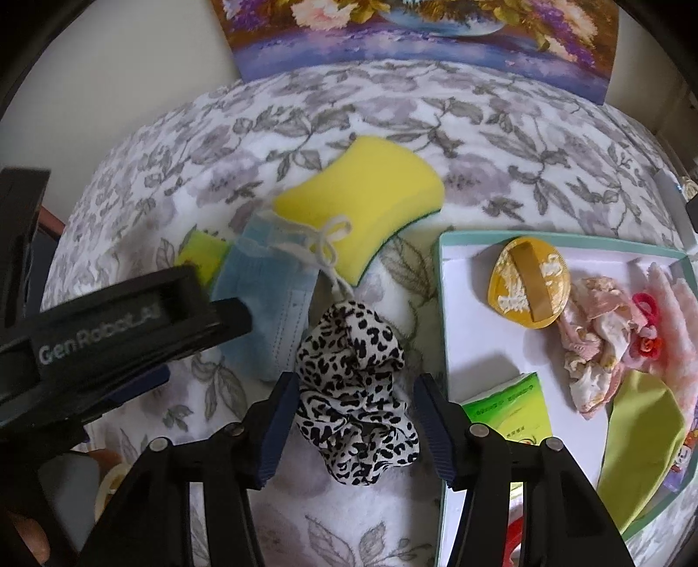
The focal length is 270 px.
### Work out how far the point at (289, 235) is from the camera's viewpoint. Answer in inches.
4.9 inches

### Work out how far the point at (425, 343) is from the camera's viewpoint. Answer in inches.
5.9 inches

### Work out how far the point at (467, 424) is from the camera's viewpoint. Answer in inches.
3.1 inches

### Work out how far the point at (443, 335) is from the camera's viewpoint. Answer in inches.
4.9 inches

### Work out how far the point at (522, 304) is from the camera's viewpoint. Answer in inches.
5.1 inches

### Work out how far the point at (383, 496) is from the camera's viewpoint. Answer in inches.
5.1 inches

